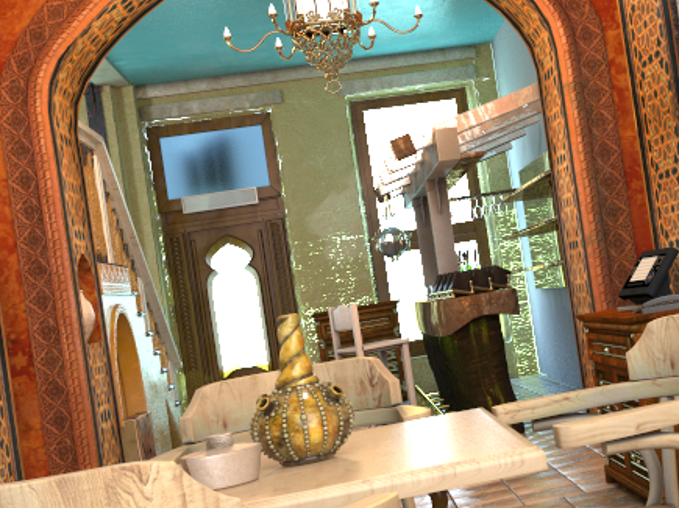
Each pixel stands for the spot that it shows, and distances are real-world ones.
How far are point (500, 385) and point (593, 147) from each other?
2503 millimetres

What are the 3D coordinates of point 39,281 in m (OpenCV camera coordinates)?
(-1.94, 0.18, 9.75)

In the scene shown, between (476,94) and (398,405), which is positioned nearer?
(398,405)

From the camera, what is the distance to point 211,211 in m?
17.8

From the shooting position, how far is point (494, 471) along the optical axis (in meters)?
2.61

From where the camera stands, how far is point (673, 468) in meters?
3.48

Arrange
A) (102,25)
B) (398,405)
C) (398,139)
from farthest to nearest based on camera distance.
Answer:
(398,139), (102,25), (398,405)

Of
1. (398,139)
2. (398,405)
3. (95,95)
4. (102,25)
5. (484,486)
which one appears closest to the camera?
(398,405)

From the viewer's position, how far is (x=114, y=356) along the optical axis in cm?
1102

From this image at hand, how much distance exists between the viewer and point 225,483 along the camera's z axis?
2904 millimetres

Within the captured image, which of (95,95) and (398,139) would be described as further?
(95,95)

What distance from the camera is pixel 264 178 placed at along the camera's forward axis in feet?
58.3

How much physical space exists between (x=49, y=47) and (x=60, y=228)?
1.23m

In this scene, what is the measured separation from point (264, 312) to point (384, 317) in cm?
168

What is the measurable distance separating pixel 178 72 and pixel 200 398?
13.2 metres

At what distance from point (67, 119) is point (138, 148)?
6.73 metres

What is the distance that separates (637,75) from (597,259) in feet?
7.99

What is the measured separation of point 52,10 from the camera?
387 inches

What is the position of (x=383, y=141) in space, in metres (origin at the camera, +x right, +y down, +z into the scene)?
(0.60, -1.48, 17.73)

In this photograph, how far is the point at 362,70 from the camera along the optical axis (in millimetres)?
17572

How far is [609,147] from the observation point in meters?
9.77

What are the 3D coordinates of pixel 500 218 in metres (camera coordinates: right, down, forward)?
(2.13, -0.46, 17.57)
